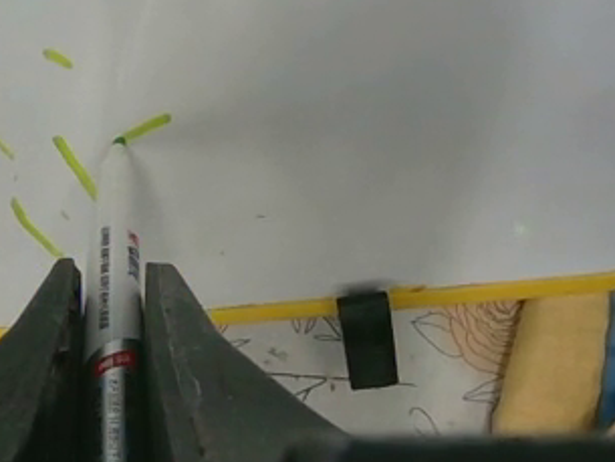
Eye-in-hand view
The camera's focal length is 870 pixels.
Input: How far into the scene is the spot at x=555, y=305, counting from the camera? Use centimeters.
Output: 25.2
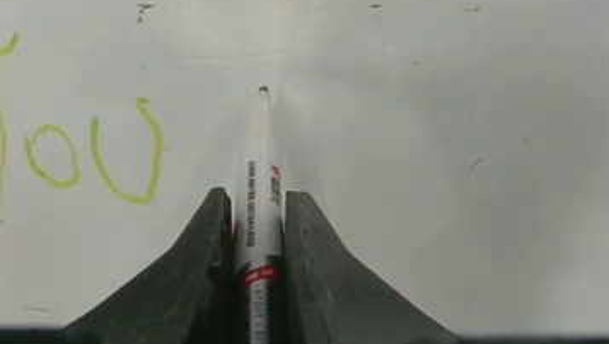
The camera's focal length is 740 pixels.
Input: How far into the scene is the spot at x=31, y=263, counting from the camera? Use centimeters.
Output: 27.9
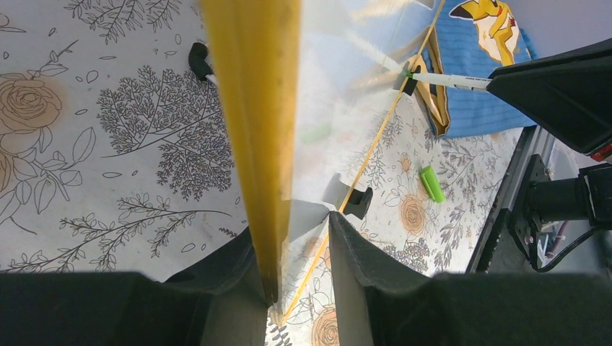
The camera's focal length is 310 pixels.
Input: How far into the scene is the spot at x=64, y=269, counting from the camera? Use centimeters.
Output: 15.0
